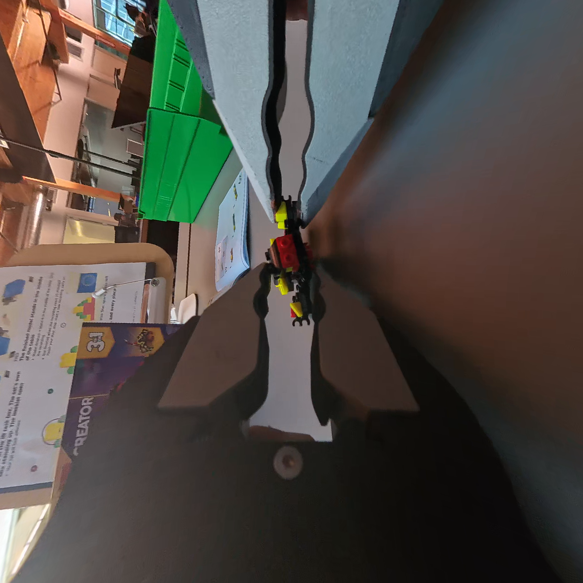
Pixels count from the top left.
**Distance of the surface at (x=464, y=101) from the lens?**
Roughly 9.4 cm

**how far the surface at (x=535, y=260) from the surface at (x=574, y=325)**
Roughly 2.0 cm

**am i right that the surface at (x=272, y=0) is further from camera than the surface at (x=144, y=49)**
No

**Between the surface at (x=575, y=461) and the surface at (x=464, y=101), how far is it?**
Roughly 12.1 cm

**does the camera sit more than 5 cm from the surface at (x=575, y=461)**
Yes

